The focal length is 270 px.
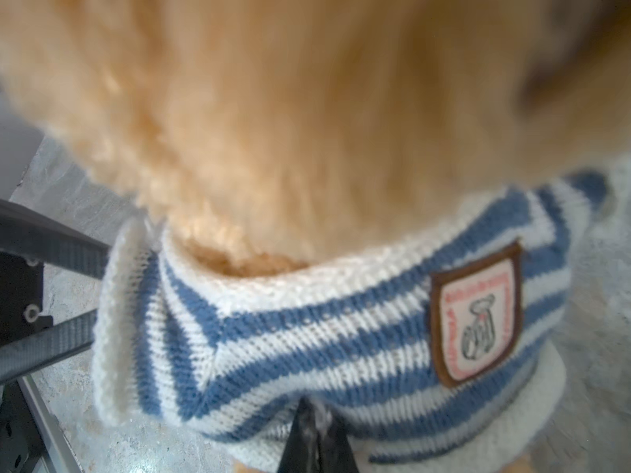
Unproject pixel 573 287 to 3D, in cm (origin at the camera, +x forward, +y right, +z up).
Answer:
(12.5, 12.0, -2.3)

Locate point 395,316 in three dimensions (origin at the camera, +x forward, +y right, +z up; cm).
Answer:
(6.3, 1.9, -1.8)

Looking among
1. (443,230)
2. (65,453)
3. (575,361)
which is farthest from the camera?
(65,453)

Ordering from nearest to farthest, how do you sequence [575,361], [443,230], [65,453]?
[443,230] → [575,361] → [65,453]

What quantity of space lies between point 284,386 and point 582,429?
0.13 metres

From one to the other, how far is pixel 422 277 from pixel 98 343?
86mm

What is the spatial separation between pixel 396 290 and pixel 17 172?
0.62 metres

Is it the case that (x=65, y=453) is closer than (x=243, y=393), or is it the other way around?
(x=243, y=393)

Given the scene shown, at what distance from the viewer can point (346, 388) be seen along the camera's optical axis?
69 millimetres

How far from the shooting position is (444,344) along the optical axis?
6.4cm

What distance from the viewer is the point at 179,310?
71 mm

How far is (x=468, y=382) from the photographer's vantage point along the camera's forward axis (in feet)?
0.24

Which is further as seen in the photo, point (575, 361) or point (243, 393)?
point (575, 361)

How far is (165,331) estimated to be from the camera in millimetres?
72

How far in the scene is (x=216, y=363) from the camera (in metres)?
0.07

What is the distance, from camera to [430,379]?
68 millimetres

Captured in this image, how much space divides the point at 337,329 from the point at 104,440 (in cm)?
27.2

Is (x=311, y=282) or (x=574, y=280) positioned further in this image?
(x=574, y=280)

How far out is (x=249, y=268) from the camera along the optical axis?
2.68 inches

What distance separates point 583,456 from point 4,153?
714 mm

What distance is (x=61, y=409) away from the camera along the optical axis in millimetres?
241

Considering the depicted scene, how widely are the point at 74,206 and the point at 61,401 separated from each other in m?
0.21

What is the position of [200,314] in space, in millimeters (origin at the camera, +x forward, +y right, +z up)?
(67, -30, -19)
